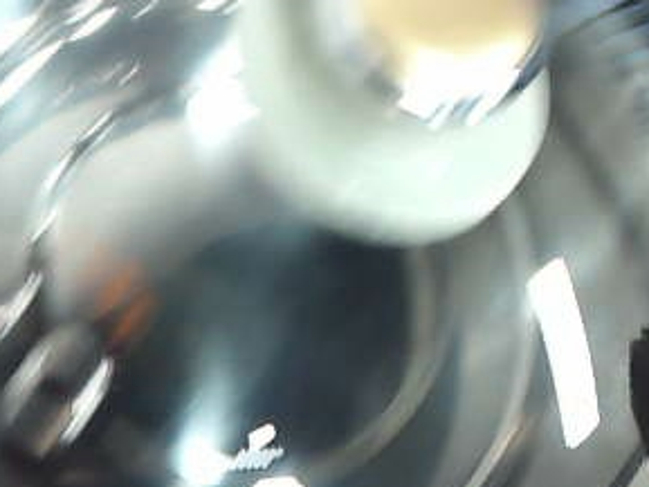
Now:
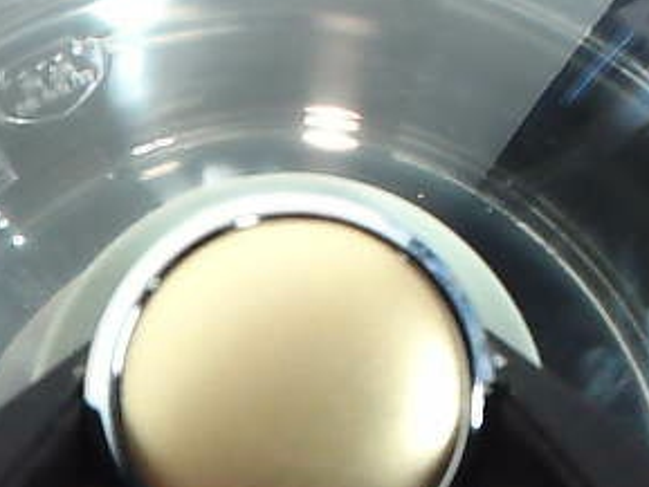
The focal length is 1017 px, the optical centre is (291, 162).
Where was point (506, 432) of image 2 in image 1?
on the gripper
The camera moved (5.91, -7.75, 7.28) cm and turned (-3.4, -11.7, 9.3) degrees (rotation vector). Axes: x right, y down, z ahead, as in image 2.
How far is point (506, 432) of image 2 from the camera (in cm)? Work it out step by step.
In image 1: it moves with the camera, so can't triangulate
Depth ≈ 10.7 cm
